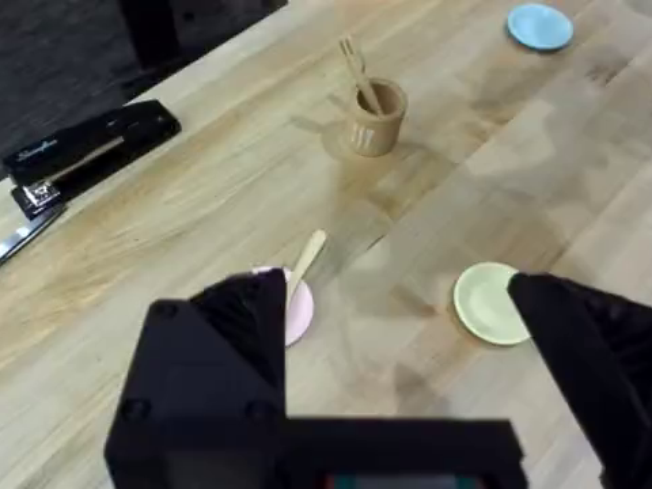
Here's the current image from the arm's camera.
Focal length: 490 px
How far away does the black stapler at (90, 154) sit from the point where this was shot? Approximately 47.8 cm.
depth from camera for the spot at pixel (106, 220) Approximately 48.3 cm.
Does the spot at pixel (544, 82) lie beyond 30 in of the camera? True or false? False.
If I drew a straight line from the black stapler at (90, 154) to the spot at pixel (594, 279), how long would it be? Approximately 50.8 cm.
